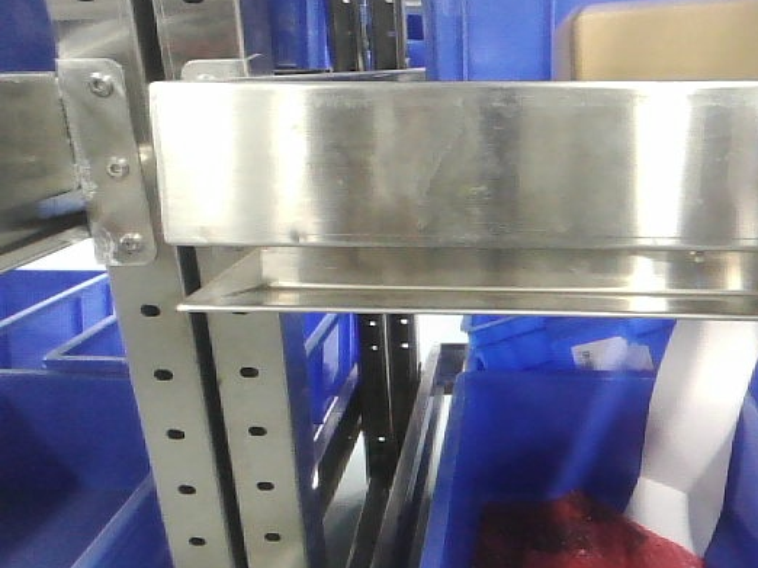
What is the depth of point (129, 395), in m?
0.94
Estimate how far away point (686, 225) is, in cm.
29.7
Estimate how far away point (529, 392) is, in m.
0.92
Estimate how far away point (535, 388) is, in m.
0.92
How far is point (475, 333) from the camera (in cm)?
96.0
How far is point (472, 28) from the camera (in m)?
0.54
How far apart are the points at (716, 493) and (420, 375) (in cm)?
57.1
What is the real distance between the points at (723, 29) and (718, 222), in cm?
9.2
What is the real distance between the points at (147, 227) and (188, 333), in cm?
7.6
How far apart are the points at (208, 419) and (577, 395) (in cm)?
51.9
